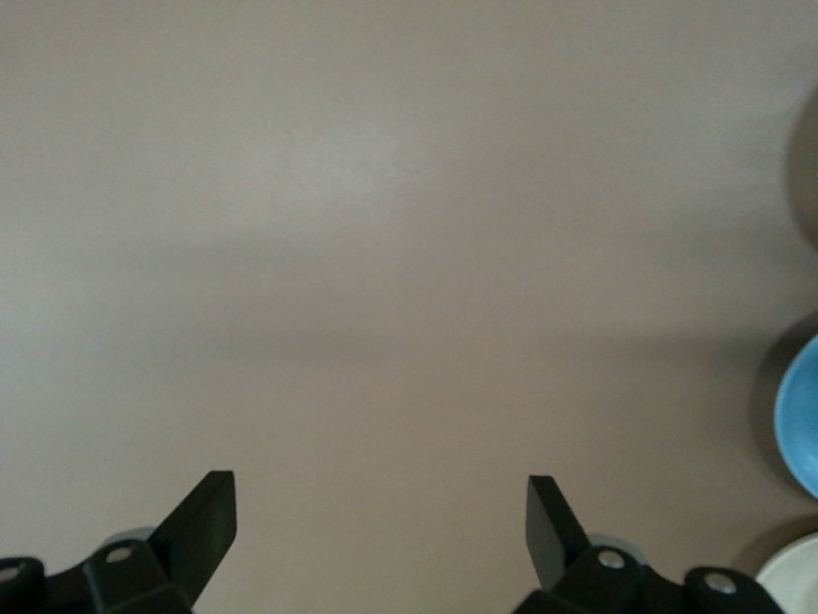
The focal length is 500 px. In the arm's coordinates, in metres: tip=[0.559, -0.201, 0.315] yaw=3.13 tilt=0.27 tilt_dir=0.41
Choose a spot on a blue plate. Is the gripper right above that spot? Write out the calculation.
Blue plate: pixel (798, 417)
Spot straight below the gripper: (485, 312)
Offset right in the picture ≈ 0.259 m
Offset up in the picture ≈ -0.077 m
Picture right, in the arm's axes = (cos(yaw), sin(yaw)) = (cos(3.13), sin(3.13)) = (-1.000, 0.012)
Picture up, in the arm's axes = (-sin(yaw), cos(yaw)) = (-0.012, -1.000)
Move = offset right · picture right + offset up · picture up = 0.259 · (-1.000, 0.012) + (-0.077) · (-0.012, -1.000) = (-0.258, 0.080) m
Target = tip + move = (0.559, -0.201) + (-0.258, 0.080) = (0.301, -0.121) m
Distance to move = √((-0.258)² + 0.080²) = 0.270 m
Lined up (within 0.02 m)? 0.270 ≥ 0.02, so no
